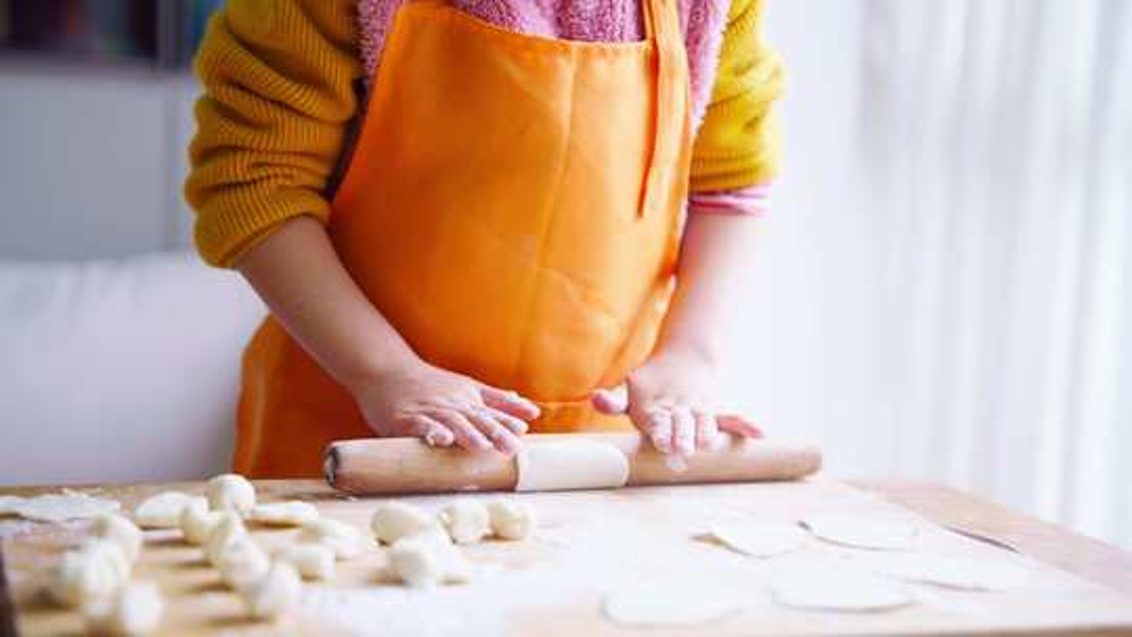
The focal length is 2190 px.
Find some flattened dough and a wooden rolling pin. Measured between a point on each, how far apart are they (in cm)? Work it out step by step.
Flattened dough: pixel (950, 570), depth ≈ 123.0 cm
Wooden rolling pin: pixel (502, 470), depth ≈ 137.1 cm
Offset across the image ≈ 26.0 cm
Depth offset = 137.1 − 123.0 = 14.1 cm
Distance = √(offset across the image² + depth offset²) = √(26.0² + 14.1²) = 29.6 cm
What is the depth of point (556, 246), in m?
1.497
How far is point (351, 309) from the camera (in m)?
1.458
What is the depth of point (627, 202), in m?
1.516
